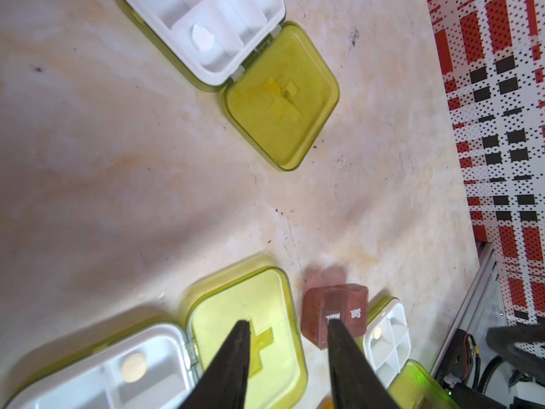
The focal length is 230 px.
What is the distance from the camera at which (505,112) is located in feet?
1.16

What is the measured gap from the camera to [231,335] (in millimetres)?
84

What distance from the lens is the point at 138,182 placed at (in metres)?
0.13

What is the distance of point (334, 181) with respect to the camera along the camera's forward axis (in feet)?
0.69

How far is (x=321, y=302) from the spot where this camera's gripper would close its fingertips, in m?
0.08

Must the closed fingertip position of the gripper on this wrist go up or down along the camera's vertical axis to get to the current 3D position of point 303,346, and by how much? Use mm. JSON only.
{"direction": "down", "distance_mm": 59}

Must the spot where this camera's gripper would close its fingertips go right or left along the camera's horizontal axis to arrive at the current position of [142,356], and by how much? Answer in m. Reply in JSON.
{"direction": "left", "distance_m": 0.070}

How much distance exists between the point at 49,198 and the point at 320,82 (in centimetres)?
19.5

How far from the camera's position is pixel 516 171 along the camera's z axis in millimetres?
374

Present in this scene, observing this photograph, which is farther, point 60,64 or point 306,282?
point 306,282

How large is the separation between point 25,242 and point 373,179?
0.848 ft

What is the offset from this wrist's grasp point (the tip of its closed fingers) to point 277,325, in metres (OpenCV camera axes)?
(-0.002, 0.035, 0.076)

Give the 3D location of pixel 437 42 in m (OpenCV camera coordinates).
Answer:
(0.293, -0.268, 0.383)

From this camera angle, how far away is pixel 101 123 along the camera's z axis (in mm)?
122

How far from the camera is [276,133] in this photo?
6.89 inches

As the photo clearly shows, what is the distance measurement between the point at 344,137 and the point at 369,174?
50 millimetres

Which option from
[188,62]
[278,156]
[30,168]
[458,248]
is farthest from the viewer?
[458,248]

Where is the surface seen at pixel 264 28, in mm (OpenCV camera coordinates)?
(-5, -112, 155)

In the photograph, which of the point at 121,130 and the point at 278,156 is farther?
the point at 278,156

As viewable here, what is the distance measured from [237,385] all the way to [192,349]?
6.7 cm

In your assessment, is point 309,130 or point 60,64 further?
point 309,130

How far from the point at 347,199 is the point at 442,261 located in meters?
0.23

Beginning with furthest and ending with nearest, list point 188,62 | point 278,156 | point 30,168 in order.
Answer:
point 278,156 → point 188,62 → point 30,168

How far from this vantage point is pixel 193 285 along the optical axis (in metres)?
0.14

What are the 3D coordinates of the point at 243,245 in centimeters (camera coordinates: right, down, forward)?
(-1.9, 2.7, 16.1)

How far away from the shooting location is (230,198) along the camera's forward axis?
6.16 inches

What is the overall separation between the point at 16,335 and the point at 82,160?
0.08 metres
